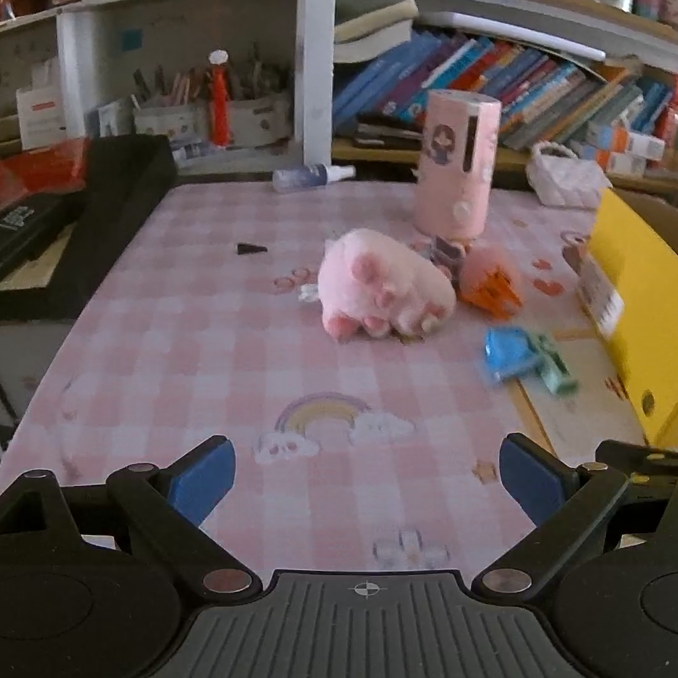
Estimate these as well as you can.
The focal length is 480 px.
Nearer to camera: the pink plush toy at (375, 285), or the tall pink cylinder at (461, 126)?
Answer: The pink plush toy.
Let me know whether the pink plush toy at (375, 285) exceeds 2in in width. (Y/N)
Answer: Y
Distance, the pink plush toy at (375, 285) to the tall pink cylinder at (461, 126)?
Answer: 23.0cm or so.
